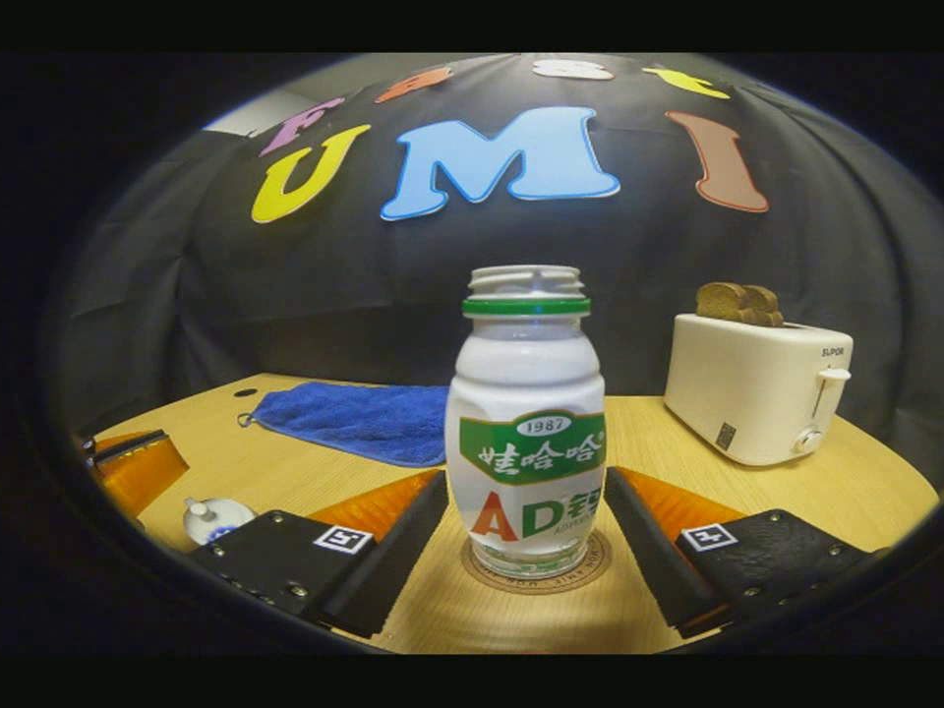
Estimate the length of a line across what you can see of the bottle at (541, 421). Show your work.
True size ≈ 5.6 cm
Edges: (445, 421), (604, 421)
Apparent size = 604 - 445 = 159 px
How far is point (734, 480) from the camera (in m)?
0.212
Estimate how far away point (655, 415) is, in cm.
37.1
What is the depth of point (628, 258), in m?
0.358
